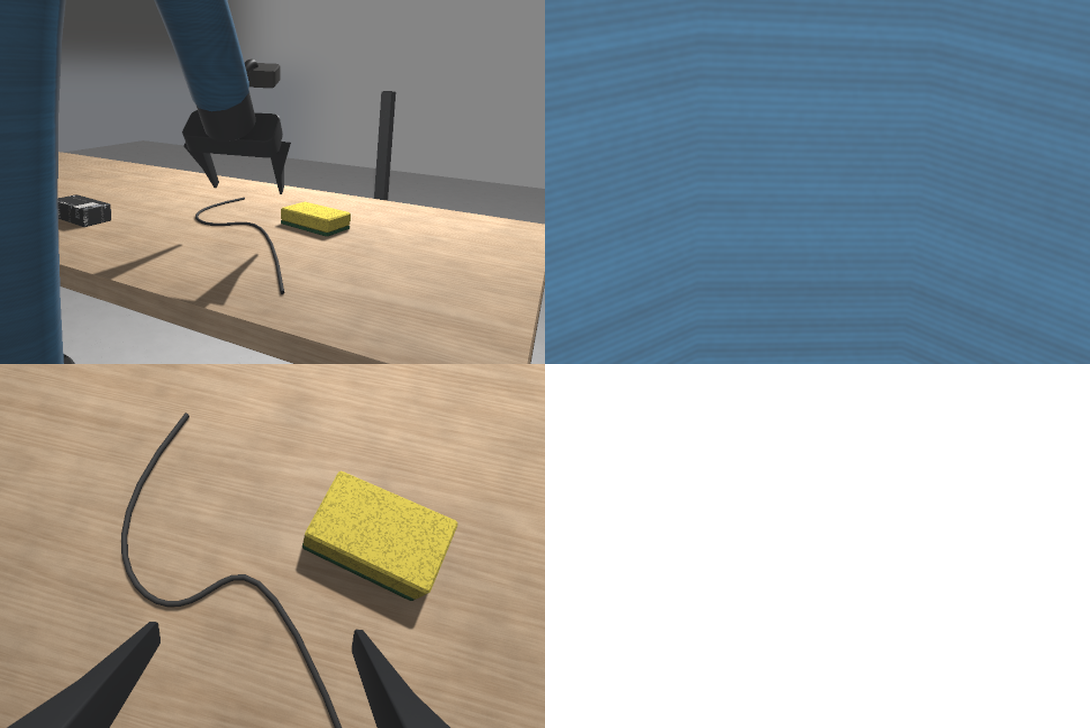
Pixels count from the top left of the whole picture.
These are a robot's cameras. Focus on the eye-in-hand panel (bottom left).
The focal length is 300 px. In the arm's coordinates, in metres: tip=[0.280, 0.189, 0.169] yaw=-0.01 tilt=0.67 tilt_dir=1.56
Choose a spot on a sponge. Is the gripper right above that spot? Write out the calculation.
Sponge: pixel (380, 536)
Going straight down, the gripper lands at: (262, 645)
Error right in the image ~ 0.082 m
Error up in the image ~ 0.078 m
Image right, in the arm's axes = (cos(yaw), sin(yaw)) = (cos(-0.01), sin(-0.01)) = (1.000, -0.010)
Image up, in the arm's axes = (-sin(yaw), cos(yaw)) = (0.010, 1.000)
Move = error right * image right + error up * image up = 0.082 * (1.000, -0.010) + 0.078 * (0.010, 1.000) = (0.083, 0.077) m
Goal = tip + move = (0.280, 0.189) + (0.083, 0.077) = (0.363, 0.266) m
Length of the move = sqrt(0.083**2 + 0.077**2) = 0.113 m
Lined up (within 0.02 m)? 0.113 >= 0.02, so no
